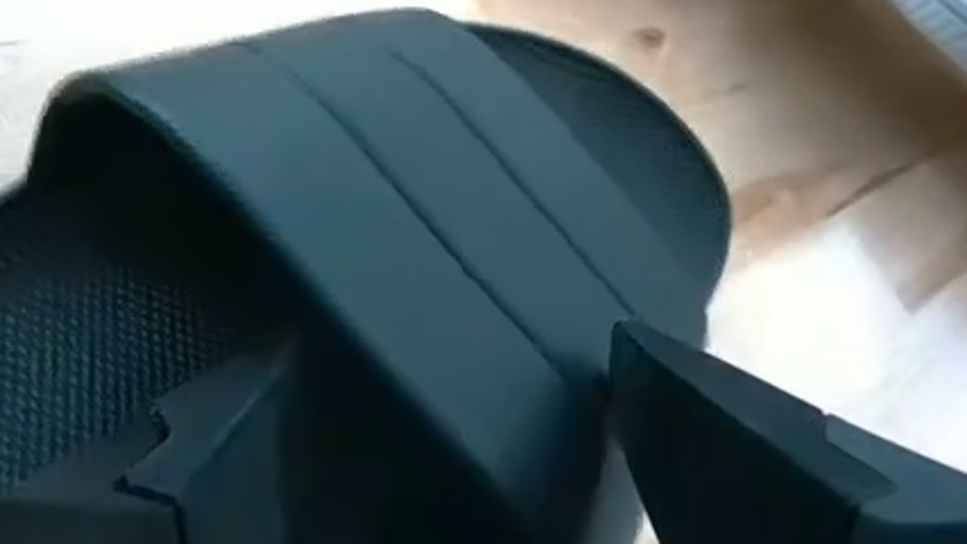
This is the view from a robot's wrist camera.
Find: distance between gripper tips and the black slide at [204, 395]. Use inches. 1.7 inches
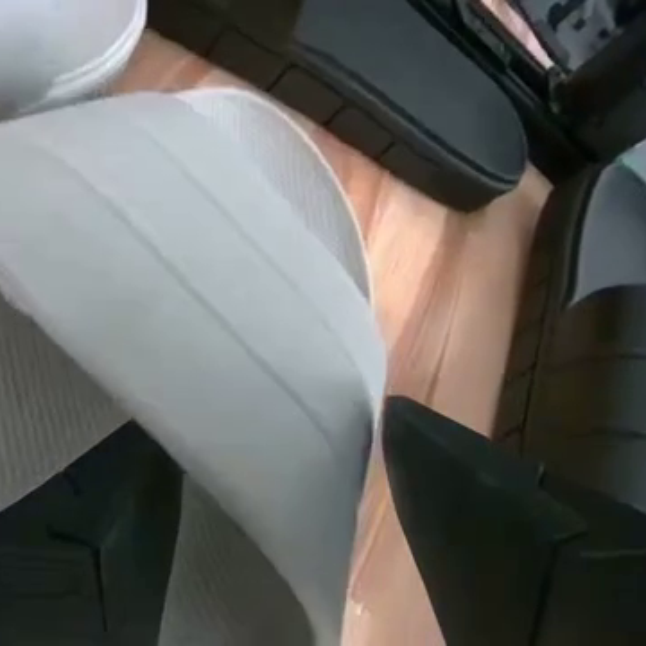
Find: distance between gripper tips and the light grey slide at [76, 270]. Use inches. 2.0 inches
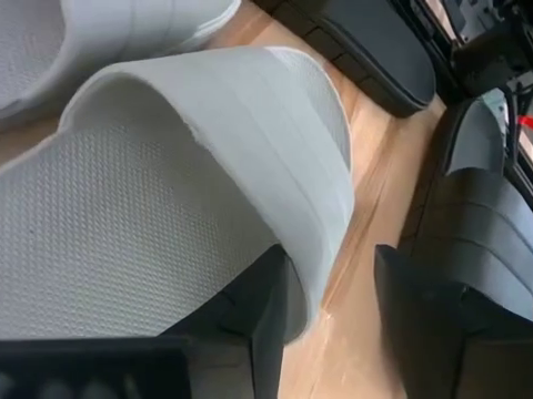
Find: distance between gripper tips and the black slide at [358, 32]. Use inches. 7.5 inches
